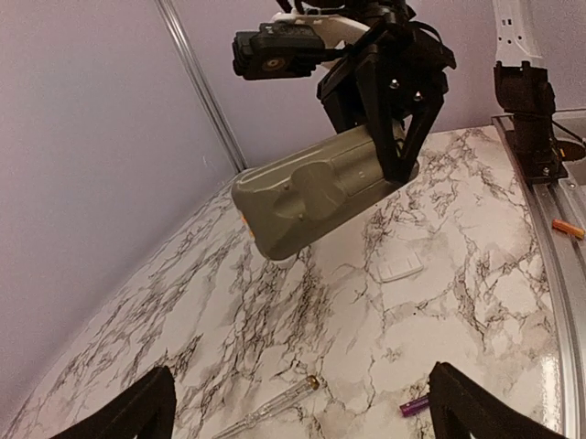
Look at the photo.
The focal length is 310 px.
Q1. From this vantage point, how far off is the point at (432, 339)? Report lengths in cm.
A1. 24.2 cm

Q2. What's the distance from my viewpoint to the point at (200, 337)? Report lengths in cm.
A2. 36.0 cm

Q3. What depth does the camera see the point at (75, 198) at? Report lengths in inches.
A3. 21.0 in

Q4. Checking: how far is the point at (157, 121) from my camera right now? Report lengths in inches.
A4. 28.3 in

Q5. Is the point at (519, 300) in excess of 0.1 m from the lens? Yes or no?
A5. yes

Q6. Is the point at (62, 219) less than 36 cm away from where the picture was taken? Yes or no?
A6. no

